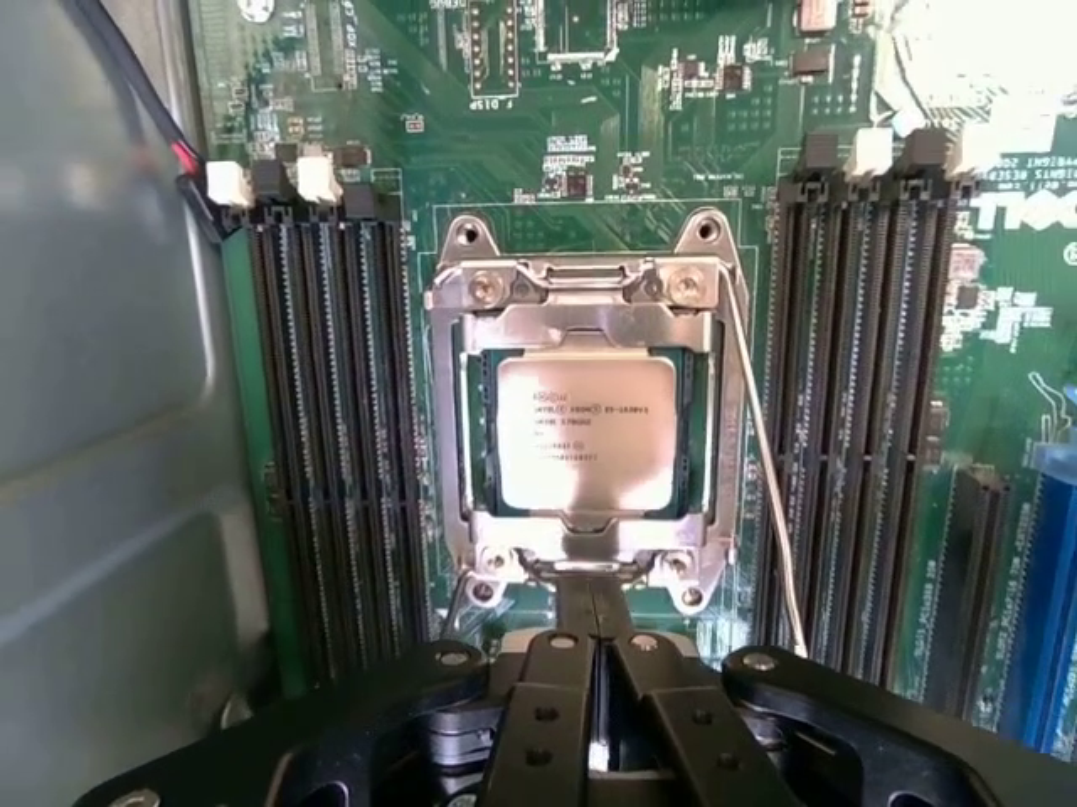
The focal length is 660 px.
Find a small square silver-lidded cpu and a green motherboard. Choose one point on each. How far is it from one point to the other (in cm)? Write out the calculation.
Small square silver-lidded cpu: at (584, 419), depth ≈ 15.9 cm
Green motherboard: at (578, 125), depth ≈ 14.9 cm
Gap across the image ≈ 6.7 cm
Depth gap = 15.9 - 14.9 = 1.0 cm
Distance = √(gap across the image² + depth gap²) = √(6.7² + 1.0²) = 6.8 cm
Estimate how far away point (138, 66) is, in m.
0.133
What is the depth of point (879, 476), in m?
0.160
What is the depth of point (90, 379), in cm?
12.6
